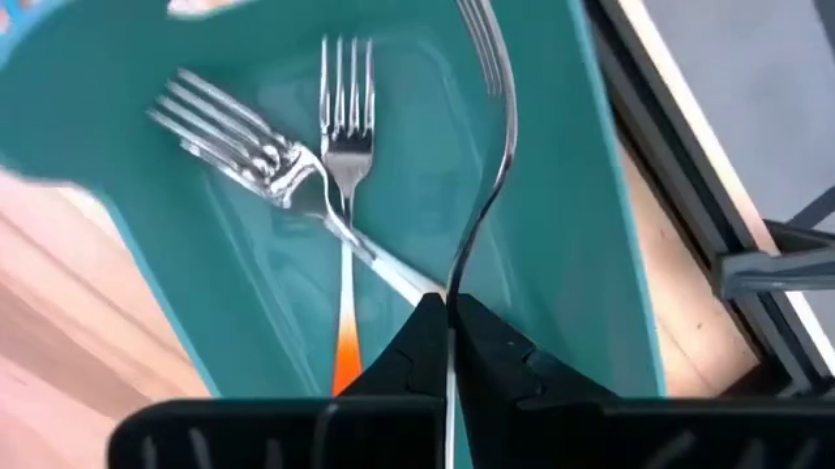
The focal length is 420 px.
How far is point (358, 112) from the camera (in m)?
0.170
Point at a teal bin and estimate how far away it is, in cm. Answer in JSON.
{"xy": [239, 261], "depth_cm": 18.0}
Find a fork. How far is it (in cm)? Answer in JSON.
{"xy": [225, 134], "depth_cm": 16.1}
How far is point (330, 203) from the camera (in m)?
0.180
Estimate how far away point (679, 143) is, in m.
0.192
